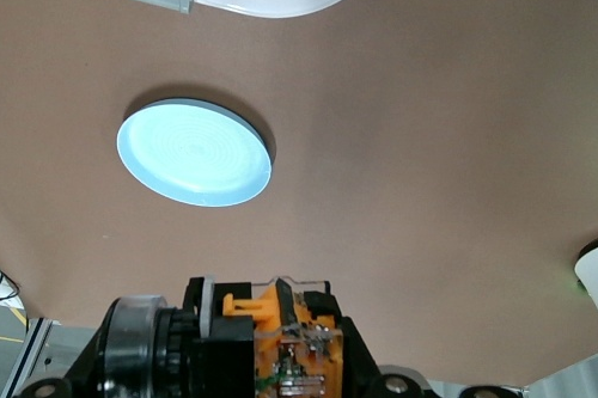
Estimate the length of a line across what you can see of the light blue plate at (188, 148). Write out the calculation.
True span: about 18.2 cm
Edge pixels: (118, 133), (270, 171)
Apparent span = sqrt((270 - 118)^2 + (171 - 133)^2) = 157 px
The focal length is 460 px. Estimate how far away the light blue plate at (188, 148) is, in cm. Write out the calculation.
Depth = focal length * true span / apparent span = 460 * 18.2 / 157 = 53.3 cm
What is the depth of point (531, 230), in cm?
59.6
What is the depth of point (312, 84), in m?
0.461
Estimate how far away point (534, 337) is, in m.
0.846
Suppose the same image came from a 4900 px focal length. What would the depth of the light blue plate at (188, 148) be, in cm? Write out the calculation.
Depth = focal length * true span / apparent span = 4900 * 18.2 / 157 = 568.0 cm
